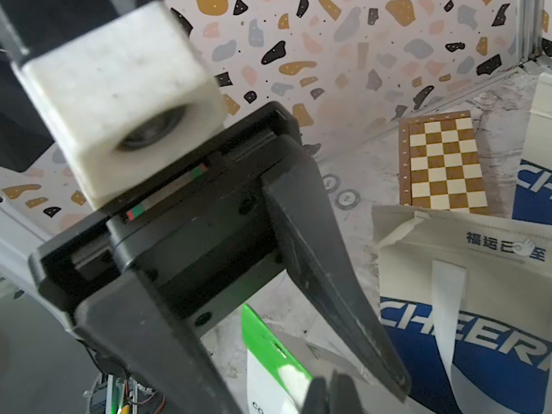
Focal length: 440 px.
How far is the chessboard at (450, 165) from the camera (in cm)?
64.6
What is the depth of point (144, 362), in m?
0.122
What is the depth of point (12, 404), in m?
0.595
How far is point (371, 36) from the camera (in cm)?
77.9
